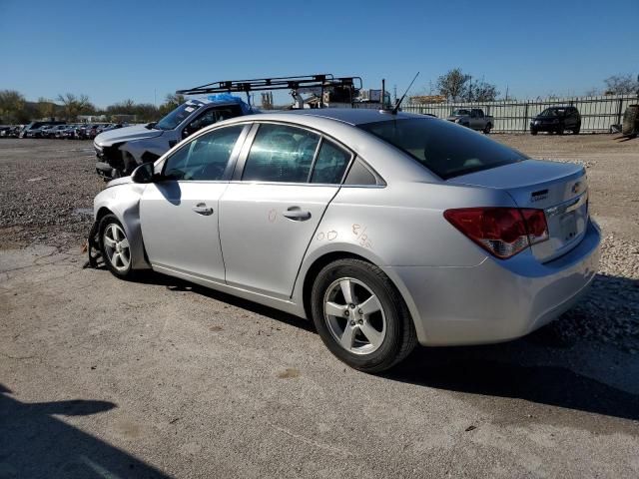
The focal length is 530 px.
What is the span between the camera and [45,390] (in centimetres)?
334

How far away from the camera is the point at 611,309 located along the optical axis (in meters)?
4.14

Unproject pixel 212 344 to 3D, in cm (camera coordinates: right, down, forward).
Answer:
(-79, 78, 392)

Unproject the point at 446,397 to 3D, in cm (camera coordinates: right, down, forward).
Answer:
(75, 94, 314)

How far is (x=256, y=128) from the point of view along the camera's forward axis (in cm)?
414

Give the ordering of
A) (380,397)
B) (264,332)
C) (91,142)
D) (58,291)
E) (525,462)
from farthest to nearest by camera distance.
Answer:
(91,142) → (58,291) → (264,332) → (380,397) → (525,462)

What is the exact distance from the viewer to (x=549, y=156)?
59.1ft

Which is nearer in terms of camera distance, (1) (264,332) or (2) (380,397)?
(2) (380,397)

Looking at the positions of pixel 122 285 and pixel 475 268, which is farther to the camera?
pixel 122 285

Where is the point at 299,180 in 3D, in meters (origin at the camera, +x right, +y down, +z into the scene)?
(-0.14, -0.41, 3.71)

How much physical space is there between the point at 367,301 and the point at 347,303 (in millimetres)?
169

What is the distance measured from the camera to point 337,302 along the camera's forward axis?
3516 millimetres

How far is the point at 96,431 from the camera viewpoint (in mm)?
2893

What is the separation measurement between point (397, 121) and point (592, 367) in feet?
6.97

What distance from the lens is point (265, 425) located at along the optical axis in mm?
2910

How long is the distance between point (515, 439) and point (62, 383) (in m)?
2.74

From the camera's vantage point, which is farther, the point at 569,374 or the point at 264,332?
the point at 264,332

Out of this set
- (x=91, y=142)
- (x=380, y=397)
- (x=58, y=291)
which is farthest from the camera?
(x=91, y=142)

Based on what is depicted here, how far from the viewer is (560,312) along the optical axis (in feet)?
10.3

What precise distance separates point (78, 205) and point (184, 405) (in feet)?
26.7

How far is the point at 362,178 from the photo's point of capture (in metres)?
3.36

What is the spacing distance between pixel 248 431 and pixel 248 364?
0.77 metres

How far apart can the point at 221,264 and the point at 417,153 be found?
1789mm
